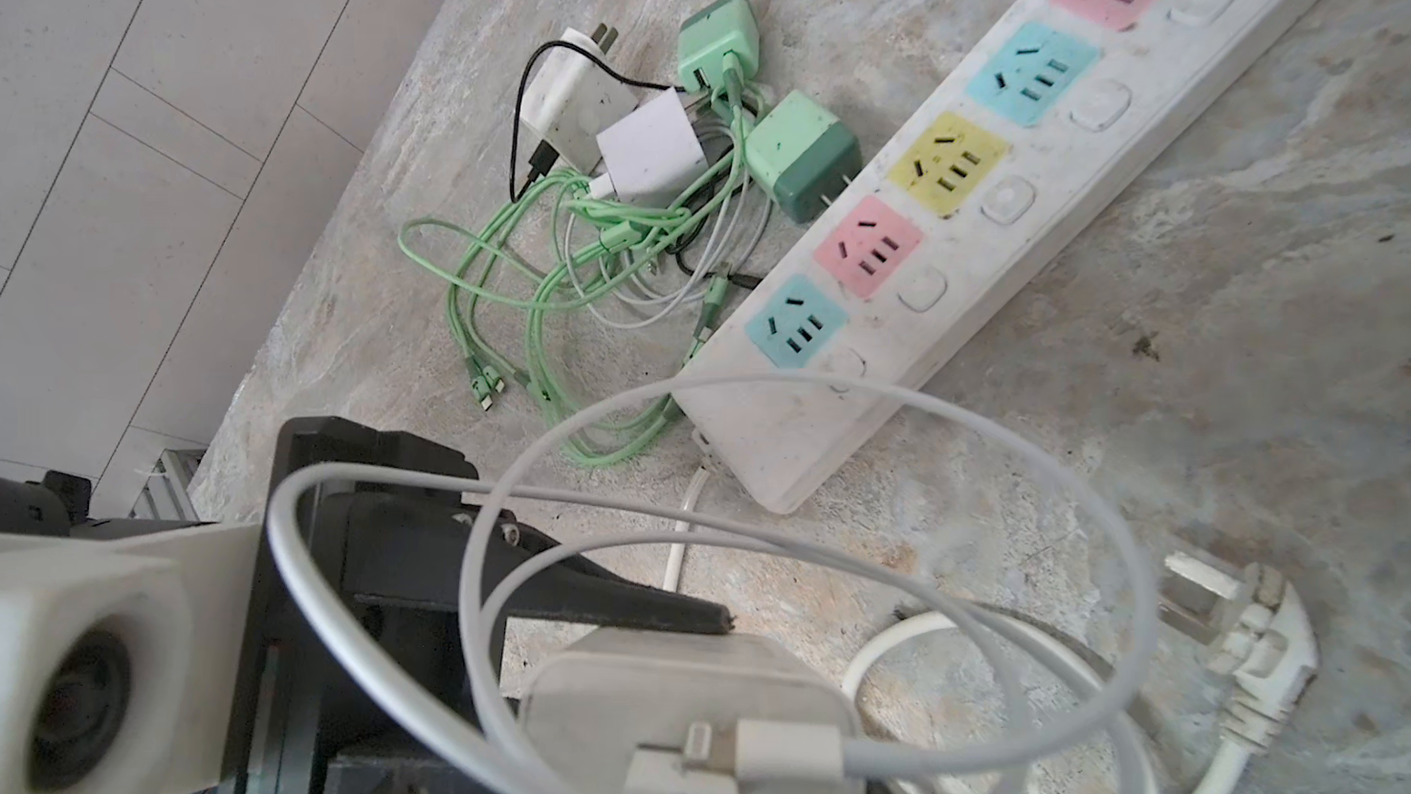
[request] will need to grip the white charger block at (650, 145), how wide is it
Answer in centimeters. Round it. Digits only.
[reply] 7
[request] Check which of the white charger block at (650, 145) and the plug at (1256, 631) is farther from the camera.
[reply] white charger block
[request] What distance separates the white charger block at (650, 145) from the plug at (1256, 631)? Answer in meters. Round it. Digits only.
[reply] 0.31
